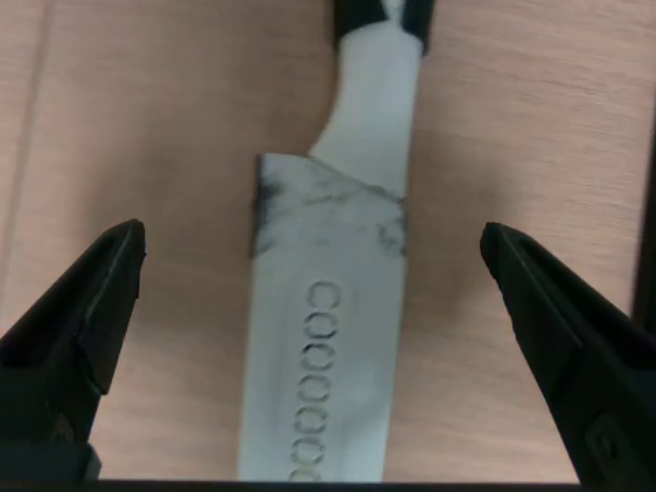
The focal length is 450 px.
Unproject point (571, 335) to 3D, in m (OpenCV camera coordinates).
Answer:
(0.046, 0.017, 0.089)

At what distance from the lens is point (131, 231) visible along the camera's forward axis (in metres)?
0.11

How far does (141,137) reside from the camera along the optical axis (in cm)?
14.3

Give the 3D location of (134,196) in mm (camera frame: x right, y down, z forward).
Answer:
(-66, -17, 145)

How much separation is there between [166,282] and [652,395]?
0.425 feet

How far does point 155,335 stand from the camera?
5.87 inches

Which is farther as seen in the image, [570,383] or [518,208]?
[518,208]

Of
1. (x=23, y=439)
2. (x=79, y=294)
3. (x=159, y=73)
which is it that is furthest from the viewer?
(x=159, y=73)

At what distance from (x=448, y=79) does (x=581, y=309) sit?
9.1cm

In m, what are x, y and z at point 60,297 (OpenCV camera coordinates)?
(-0.053, 0.010, 0.083)

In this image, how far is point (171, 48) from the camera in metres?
0.14

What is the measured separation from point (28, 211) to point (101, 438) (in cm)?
8.3

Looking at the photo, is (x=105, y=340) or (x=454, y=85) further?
(x=454, y=85)

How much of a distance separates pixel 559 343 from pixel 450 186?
75mm

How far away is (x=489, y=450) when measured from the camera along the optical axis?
0.550 ft

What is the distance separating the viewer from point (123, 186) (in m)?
0.14

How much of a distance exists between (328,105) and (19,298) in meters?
0.12

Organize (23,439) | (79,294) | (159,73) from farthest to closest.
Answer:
(159,73) > (79,294) > (23,439)

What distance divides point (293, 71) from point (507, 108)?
0.07 meters

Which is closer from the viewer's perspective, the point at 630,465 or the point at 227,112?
the point at 630,465

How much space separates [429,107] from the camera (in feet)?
0.51

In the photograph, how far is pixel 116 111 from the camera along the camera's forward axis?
0.14 meters

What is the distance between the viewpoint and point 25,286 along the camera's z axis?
14.3 cm
